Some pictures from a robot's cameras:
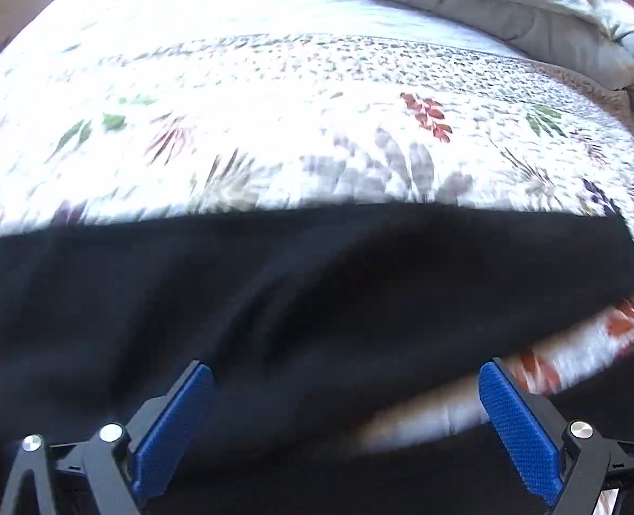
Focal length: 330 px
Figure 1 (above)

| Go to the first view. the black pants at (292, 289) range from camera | 8 inches |
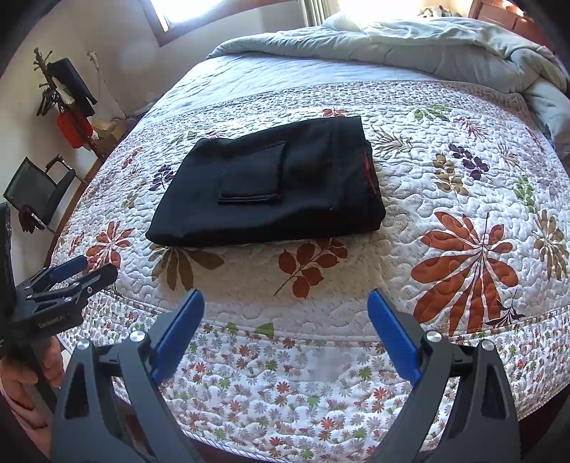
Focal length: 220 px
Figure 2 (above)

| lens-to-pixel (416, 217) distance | 9 inches |
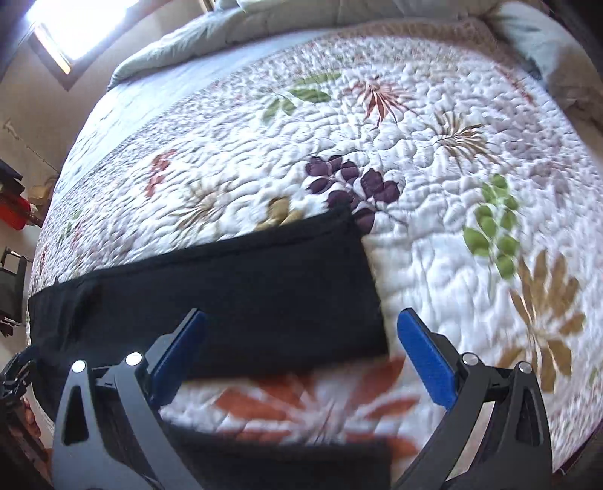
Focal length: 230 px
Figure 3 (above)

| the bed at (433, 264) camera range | 6 inches |
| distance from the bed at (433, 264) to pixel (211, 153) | 10 inches |
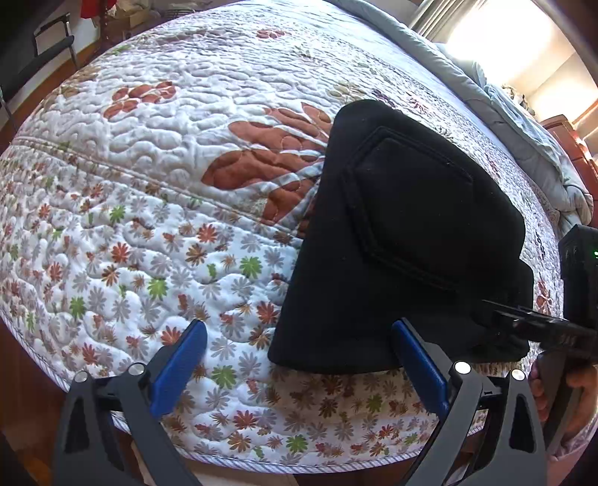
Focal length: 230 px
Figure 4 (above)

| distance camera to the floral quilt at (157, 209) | 5 inches |
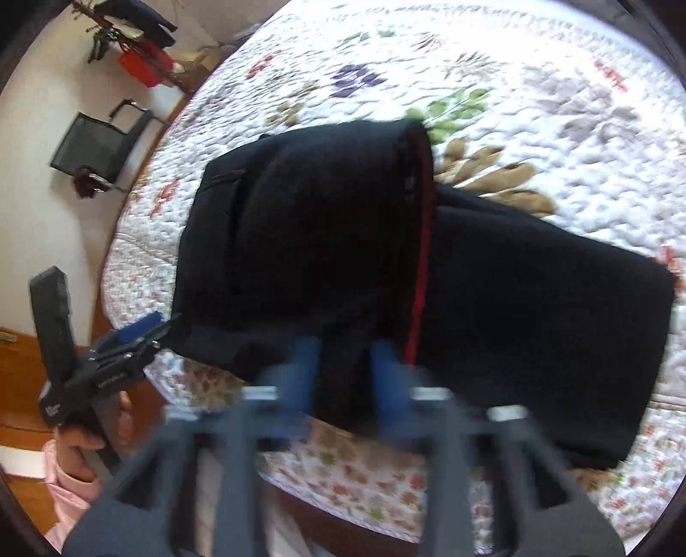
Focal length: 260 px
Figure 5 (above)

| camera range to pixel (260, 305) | 7 inches |
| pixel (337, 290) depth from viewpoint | 6 inches |
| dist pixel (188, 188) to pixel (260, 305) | 11 inches |
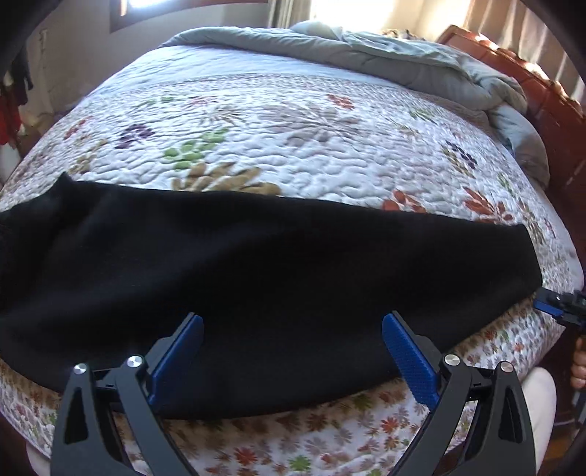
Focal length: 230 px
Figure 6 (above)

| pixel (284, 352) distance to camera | 5 inches |
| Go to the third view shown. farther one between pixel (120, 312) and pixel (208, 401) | pixel (120, 312) |
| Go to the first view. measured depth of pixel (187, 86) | 13 inches |
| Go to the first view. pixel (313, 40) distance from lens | 17 inches |
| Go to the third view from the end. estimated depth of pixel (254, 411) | 4 inches |
